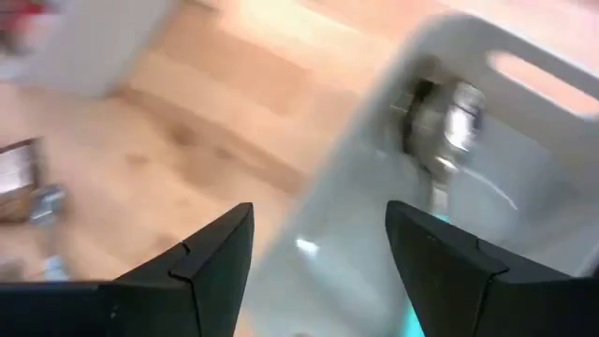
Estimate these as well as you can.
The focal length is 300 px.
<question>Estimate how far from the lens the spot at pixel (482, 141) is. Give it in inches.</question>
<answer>It's about 8.3 in away.</answer>
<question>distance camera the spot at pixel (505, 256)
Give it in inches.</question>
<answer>The spot at pixel (505, 256) sits about 2.6 in away.</answer>
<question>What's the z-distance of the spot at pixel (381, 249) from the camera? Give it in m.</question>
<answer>I'd estimate 0.223 m.</answer>
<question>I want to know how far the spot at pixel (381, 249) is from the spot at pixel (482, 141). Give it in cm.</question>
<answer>About 10.4 cm.</answer>
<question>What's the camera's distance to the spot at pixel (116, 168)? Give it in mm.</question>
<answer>Looks like 273 mm.</answer>
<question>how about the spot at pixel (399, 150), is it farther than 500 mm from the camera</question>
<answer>No</answer>
